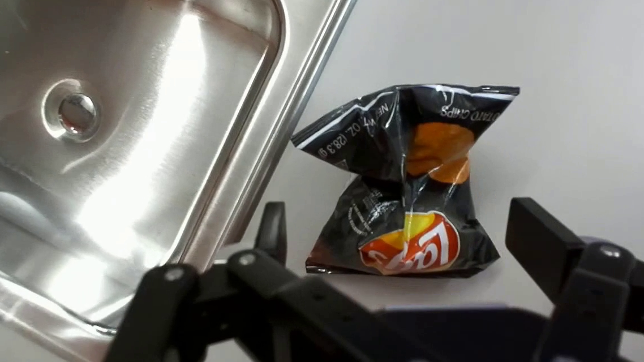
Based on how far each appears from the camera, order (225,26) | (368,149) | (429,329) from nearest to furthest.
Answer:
(429,329)
(368,149)
(225,26)

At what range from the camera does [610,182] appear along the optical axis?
280 mm

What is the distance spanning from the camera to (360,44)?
0.945 ft

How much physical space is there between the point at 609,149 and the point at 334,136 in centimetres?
19.4

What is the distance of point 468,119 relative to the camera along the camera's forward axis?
0.732 ft

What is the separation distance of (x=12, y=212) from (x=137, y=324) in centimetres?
43.9

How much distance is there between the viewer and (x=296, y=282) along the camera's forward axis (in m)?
0.098

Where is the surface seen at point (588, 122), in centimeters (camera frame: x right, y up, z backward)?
(17.7, 3.9, -27.8)

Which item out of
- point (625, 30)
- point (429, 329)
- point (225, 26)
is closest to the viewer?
point (429, 329)

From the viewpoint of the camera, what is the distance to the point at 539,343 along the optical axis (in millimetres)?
76

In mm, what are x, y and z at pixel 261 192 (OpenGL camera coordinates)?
(-43, -8, -296)

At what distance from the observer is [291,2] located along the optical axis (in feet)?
0.925

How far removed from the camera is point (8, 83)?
42.1 centimetres

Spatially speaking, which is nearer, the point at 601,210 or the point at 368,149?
the point at 368,149

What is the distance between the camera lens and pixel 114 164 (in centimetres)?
41.5

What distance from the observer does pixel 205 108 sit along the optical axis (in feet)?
1.305

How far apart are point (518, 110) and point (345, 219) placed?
0.458ft

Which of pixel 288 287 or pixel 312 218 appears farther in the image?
pixel 312 218

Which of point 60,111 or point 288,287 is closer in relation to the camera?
point 288,287

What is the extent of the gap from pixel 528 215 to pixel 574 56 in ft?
0.615

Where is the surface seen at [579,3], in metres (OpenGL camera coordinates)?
(0.169, 0.117, -0.272)

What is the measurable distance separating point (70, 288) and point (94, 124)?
15.9 cm

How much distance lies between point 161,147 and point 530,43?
33.0 cm
